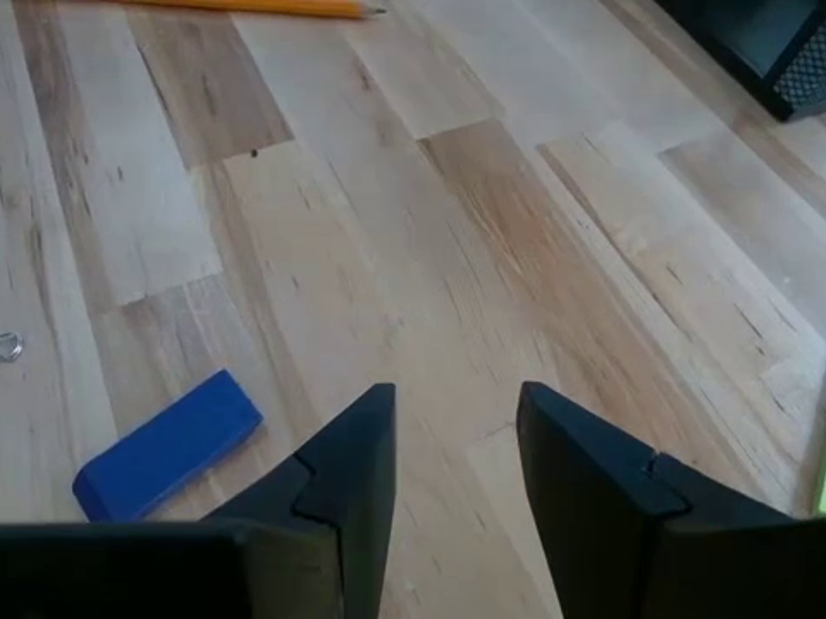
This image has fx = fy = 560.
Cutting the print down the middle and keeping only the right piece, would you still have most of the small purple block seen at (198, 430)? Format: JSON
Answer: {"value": "no"}
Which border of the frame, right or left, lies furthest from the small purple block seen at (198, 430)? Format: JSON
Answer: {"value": "right"}
